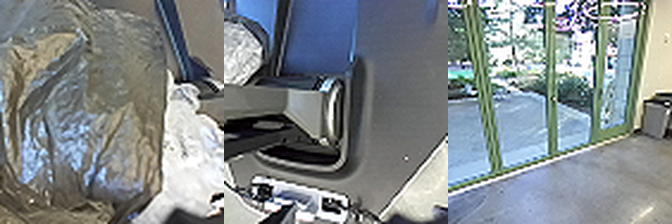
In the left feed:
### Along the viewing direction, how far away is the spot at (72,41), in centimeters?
14.0 centimeters

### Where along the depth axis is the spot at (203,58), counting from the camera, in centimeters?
49.7 centimeters

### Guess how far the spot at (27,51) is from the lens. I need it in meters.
0.131 meters

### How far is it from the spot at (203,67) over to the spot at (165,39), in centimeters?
10.9 centimeters

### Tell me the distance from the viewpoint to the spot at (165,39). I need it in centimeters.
47.4 centimeters

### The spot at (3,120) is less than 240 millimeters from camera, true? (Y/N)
Y

